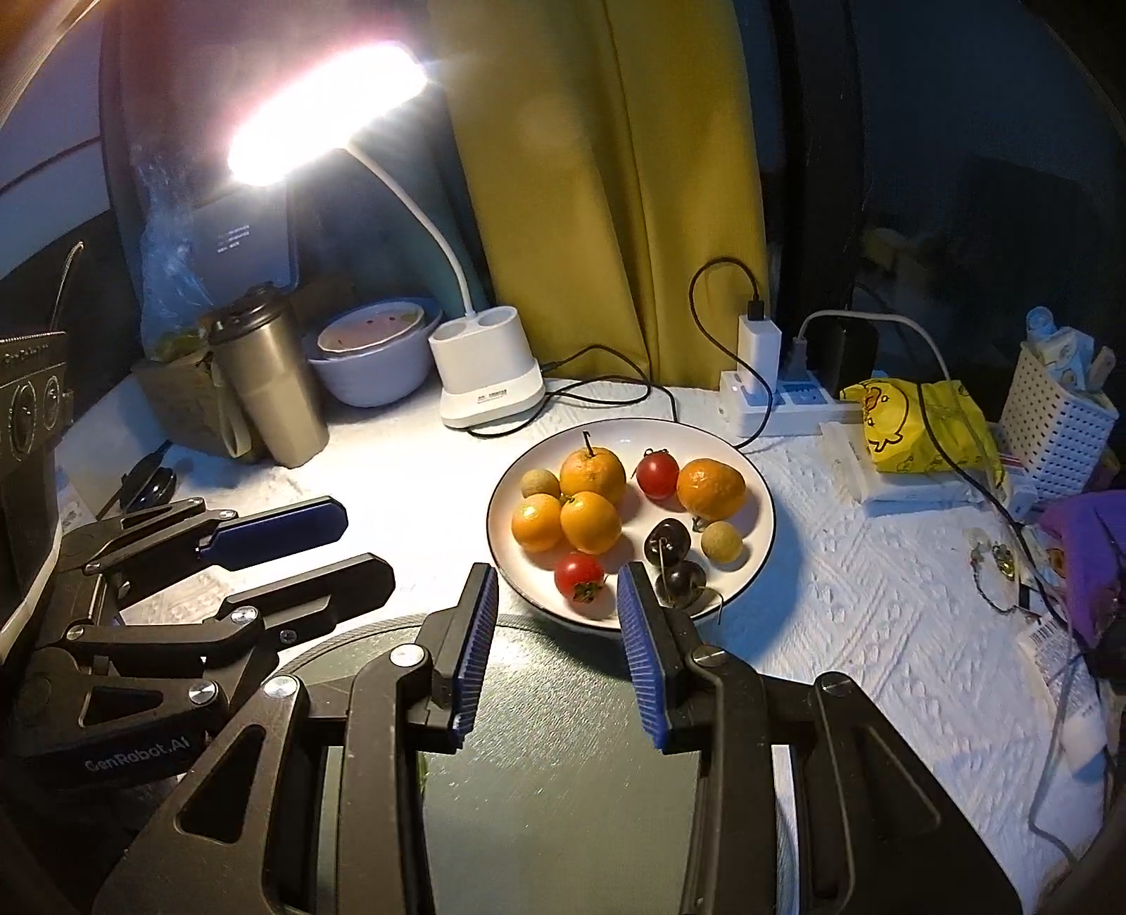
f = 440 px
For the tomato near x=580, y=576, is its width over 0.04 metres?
Nope.

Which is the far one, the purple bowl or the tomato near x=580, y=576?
The purple bowl.

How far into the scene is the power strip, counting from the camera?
0.32 metres.

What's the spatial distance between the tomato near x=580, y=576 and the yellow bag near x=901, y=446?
0.24 metres.

